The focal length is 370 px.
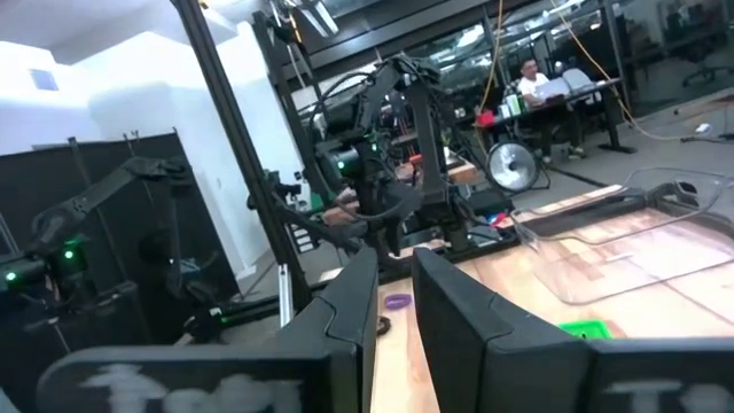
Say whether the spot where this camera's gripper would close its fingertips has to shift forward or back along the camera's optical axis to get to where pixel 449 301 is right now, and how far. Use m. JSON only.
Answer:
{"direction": "back", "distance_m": 0.033}

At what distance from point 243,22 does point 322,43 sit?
0.920 metres

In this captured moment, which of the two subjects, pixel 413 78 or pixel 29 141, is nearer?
pixel 413 78

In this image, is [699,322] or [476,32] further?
[476,32]

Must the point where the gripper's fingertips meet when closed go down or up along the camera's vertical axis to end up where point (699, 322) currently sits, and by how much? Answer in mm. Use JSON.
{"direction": "down", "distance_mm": 113}

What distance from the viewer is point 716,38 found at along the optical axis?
4.154 meters

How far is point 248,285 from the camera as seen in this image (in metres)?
3.884

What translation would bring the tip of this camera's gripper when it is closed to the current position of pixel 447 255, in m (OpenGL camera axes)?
(0.163, -0.090, -0.680)

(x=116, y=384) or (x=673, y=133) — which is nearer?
(x=116, y=384)

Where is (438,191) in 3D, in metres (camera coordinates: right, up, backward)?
(0.145, 0.025, -0.741)

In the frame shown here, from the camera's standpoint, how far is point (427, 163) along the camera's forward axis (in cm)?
75.7

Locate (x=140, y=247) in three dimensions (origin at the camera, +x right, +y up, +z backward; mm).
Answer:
(-1732, -336, -2855)

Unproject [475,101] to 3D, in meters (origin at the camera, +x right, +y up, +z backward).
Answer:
(1.298, 1.205, -4.404)

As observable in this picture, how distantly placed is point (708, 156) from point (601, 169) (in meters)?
0.817

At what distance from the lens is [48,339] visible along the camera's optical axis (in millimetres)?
2188

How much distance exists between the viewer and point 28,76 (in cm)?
336.1

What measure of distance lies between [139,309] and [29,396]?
31.15 inches

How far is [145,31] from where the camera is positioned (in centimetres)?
370.6

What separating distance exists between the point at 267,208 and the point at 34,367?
229.0cm

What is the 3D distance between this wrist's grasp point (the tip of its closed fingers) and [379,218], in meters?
0.474

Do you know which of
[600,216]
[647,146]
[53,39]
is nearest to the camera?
[600,216]

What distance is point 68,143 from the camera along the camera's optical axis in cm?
258.2

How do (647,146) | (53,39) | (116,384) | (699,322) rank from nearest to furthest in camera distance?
(116,384), (699,322), (53,39), (647,146)

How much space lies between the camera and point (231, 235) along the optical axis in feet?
12.567

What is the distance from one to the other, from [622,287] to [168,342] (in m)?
3.241

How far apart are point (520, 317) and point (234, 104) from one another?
0.779 metres

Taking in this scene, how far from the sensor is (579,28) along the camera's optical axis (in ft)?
13.648
